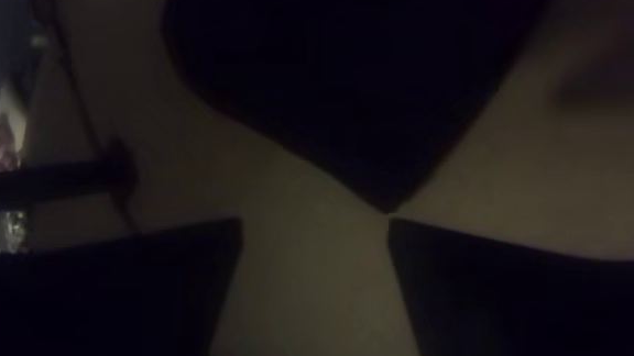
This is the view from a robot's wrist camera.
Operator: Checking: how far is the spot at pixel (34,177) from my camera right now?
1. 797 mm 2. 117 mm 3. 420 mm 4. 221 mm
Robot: 4
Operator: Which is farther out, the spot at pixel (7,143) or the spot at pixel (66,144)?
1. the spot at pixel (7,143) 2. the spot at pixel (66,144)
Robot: 1
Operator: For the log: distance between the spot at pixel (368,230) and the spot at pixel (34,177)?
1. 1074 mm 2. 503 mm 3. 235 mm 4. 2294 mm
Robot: 3
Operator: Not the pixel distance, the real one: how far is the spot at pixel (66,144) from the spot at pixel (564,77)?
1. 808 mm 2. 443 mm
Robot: 2
